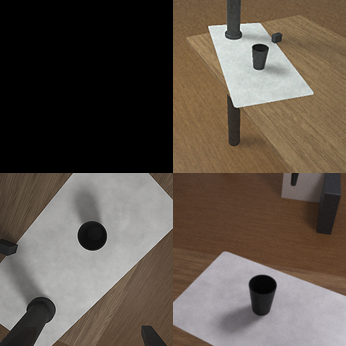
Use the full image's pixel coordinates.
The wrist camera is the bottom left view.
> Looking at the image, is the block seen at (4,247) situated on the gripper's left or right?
left
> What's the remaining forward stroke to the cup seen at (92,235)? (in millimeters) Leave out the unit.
356
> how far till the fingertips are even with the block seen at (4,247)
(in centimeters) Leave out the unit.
32.3
